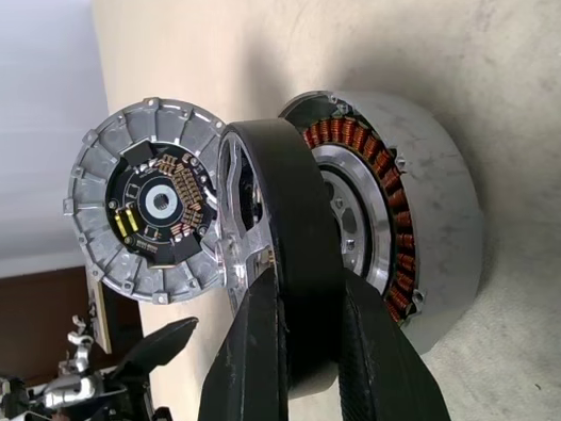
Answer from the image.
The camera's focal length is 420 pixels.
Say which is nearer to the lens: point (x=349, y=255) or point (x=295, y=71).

Point (x=349, y=255).

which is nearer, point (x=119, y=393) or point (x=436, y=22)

Point (x=436, y=22).

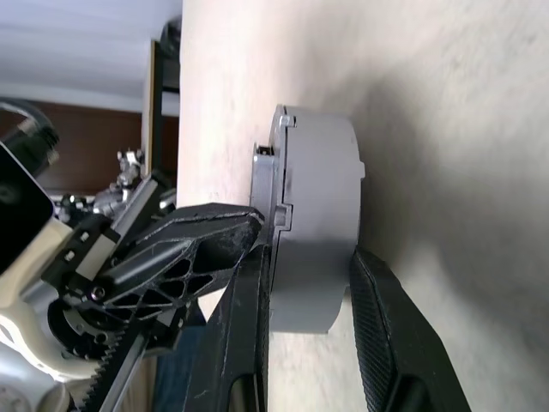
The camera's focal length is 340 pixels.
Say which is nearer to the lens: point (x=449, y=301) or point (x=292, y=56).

Point (x=449, y=301).

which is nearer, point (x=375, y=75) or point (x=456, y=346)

Point (x=456, y=346).

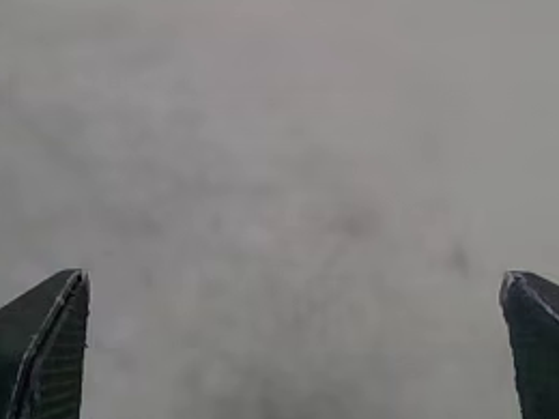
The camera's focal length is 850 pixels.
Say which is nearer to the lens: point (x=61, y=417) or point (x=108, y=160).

Point (x=61, y=417).

